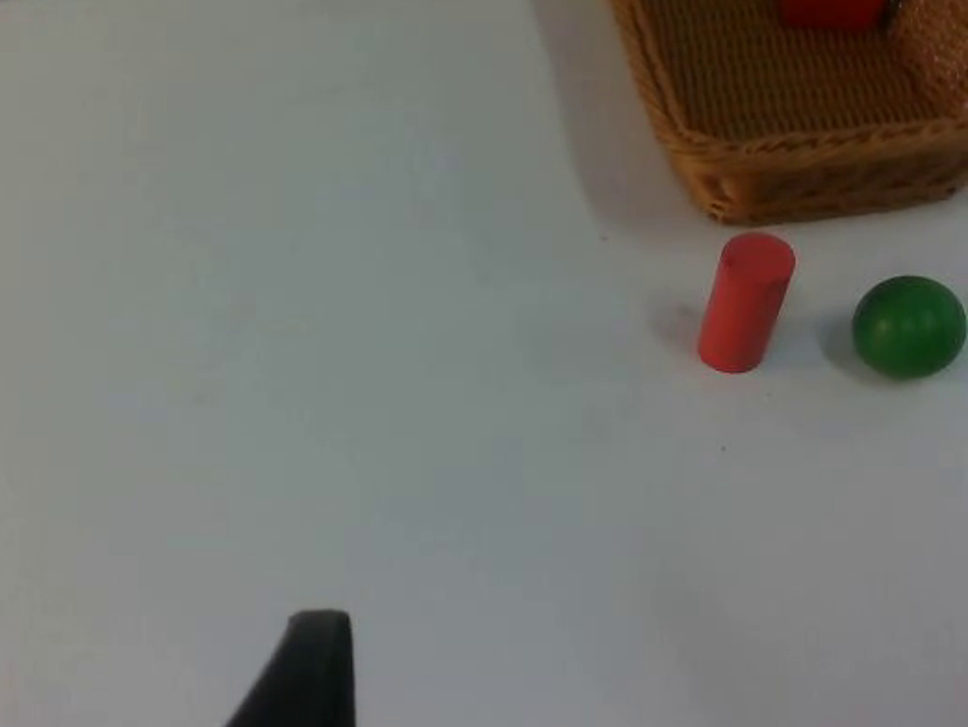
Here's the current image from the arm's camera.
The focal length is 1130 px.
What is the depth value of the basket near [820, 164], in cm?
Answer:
53.4 cm.
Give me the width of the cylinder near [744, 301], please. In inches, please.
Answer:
1.1 in.
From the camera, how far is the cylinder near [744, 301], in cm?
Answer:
47.3 cm.
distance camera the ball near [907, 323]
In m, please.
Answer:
0.483 m.
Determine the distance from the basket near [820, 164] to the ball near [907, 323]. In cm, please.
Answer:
9.3 cm.
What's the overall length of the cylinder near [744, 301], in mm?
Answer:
65 mm.
